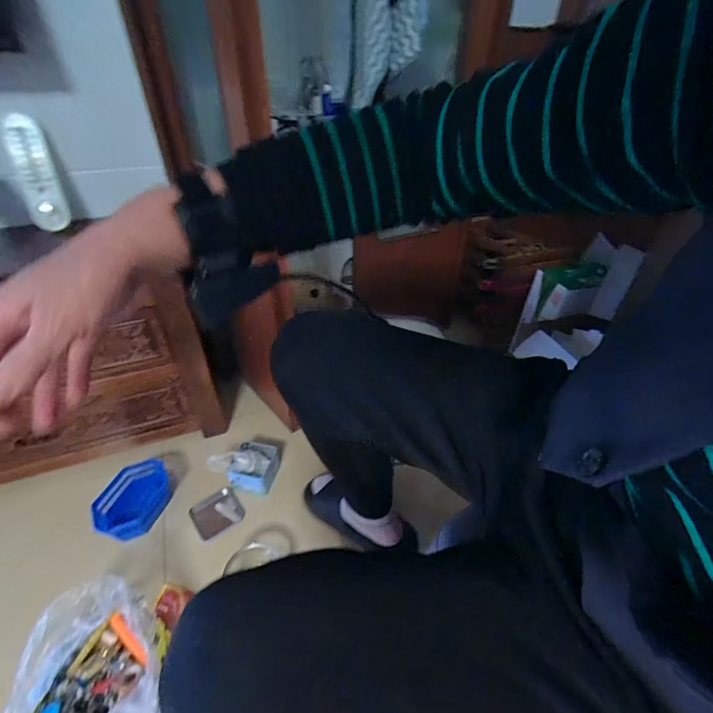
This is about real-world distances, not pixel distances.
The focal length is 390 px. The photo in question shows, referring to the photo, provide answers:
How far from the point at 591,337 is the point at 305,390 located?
2.931 ft

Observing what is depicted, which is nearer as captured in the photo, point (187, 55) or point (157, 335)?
point (187, 55)

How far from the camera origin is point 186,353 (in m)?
0.85

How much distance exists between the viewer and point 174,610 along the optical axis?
2.242 ft

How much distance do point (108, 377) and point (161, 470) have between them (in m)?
0.23

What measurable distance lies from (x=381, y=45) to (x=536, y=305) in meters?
0.71

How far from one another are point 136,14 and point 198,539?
3.030 ft

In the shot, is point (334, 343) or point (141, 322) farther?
point (141, 322)

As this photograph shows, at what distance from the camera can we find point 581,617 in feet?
0.94

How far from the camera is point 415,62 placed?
2.271 feet

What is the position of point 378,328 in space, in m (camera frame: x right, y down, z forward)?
(0.027, -0.035, 0.481)

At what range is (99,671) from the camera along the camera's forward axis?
606 mm

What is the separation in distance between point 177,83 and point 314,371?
580mm

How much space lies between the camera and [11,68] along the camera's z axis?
783mm

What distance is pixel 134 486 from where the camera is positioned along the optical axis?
821 millimetres

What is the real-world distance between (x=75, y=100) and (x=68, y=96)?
0.040ft

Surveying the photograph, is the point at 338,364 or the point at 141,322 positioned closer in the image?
the point at 338,364

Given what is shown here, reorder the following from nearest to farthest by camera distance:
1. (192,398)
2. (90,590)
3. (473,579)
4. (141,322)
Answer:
(473,579) < (90,590) < (141,322) < (192,398)

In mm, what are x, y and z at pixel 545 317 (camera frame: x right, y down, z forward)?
(517, -105, 1050)

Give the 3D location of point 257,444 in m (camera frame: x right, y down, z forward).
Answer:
(-0.231, 0.205, 0.897)

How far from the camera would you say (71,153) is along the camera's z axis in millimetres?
926

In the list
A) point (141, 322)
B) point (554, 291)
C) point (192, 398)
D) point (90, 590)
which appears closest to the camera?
point (90, 590)

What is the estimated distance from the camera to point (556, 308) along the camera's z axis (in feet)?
3.37
